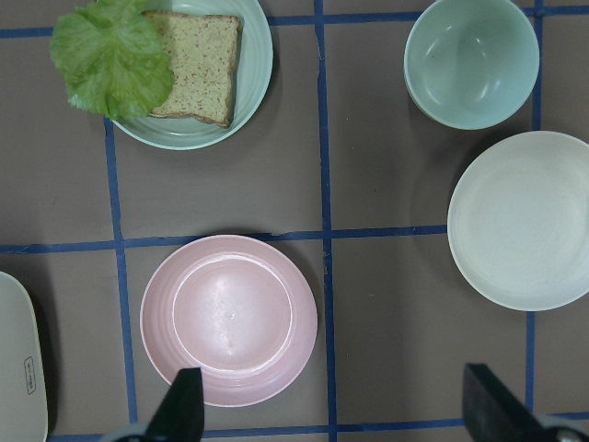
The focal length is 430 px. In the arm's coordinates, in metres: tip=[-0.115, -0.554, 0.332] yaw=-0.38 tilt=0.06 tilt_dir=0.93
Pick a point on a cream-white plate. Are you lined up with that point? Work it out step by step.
Cream-white plate: at (518, 214)
Going straight down, the gripper lands at: (305, 254)
Offset right in the picture: about 0.247 m
Offset up in the picture: about 0.042 m
Picture right, in the arm's axes = (cos(yaw), sin(yaw)) = (cos(-0.38), sin(-0.38)) = (0.929, -0.371)
Picture up, in the arm's axes = (-sin(yaw), cos(yaw)) = (0.371, 0.929)
Move = offset right * picture right + offset up * picture up = 0.247 * (0.929, -0.371) + 0.042 * (0.371, 0.929) = (0.245, -0.053) m
Target = tip + move = (-0.115, -0.554) + (0.245, -0.053) = (0.130, -0.607) m
Length of the move = sqrt(0.245^2 + (-0.053)^2) = 0.251 m
Lined up (within 0.02 m)? 0.251 >= 0.02, so no
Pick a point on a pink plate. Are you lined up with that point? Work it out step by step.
Pink plate: at (227, 306)
Going straight down, the gripper lands at: (305, 254)
Offset right in the picture: about -0.094 m
Offset up in the picture: about -0.059 m
Picture right, in the arm's axes = (cos(yaw), sin(yaw)) = (cos(-0.38), sin(-0.38)) = (0.929, -0.371)
Picture up, in the arm's axes = (-sin(yaw), cos(yaw)) = (0.371, 0.929)
Move = offset right * picture right + offset up * picture up = -0.094 * (0.929, -0.371) + (-0.059) * (0.371, 0.929) = (-0.109, -0.020) m
Target = tip + move = (-0.115, -0.554) + (-0.109, -0.020) = (-0.224, -0.574) m
Length of the move = sqrt((-0.109)^2 + (-0.020)^2) = 0.111 m
Lined up (within 0.02 m)? 0.111 >= 0.02, so no
